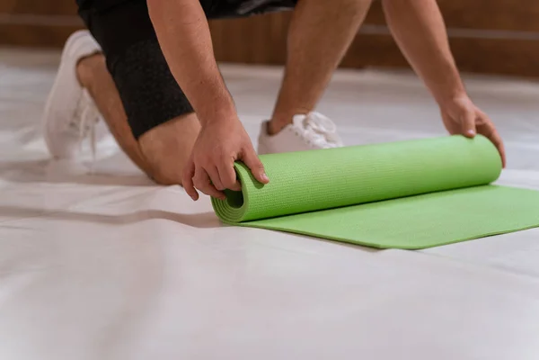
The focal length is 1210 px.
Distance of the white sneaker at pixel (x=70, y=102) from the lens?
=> ~256.1 cm
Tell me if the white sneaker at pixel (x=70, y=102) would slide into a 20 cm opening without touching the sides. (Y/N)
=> Y
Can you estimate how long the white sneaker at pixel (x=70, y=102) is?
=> ~27.0 cm
